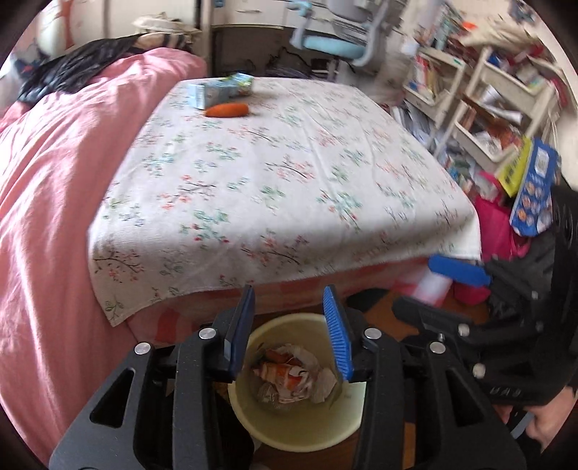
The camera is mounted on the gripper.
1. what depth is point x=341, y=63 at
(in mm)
It's roughly 1099 millimetres from the lens.
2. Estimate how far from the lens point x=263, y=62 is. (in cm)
About 135.9 centimetres.
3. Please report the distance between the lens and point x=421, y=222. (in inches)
Estimated at 8.9 inches.
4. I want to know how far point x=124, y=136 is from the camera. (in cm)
I'd estimate 24.4 centimetres.
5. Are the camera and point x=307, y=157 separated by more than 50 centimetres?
No
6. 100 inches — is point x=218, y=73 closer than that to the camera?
Yes
